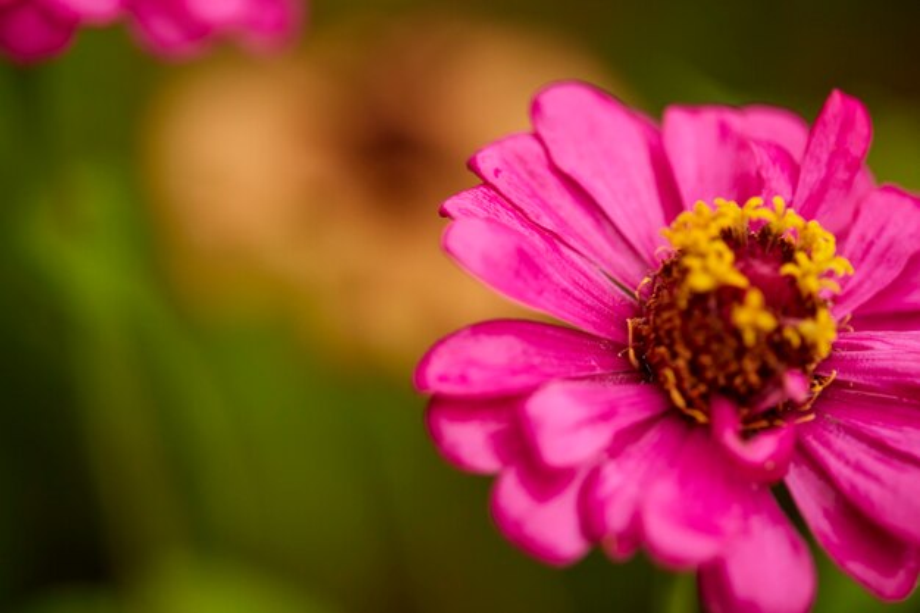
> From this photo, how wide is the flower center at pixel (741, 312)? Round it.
2 cm
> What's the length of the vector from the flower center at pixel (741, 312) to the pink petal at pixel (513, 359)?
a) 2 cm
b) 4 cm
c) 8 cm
a)
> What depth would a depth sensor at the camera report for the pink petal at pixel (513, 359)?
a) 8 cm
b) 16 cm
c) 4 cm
b)
